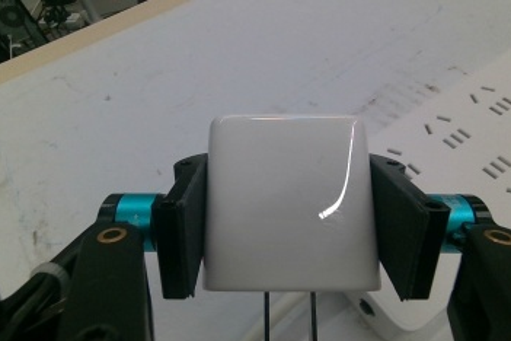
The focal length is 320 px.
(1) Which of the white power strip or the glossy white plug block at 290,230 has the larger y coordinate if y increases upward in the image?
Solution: the white power strip
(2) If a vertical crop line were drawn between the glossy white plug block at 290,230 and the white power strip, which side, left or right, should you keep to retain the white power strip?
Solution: right
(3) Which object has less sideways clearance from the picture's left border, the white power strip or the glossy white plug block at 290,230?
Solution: the glossy white plug block
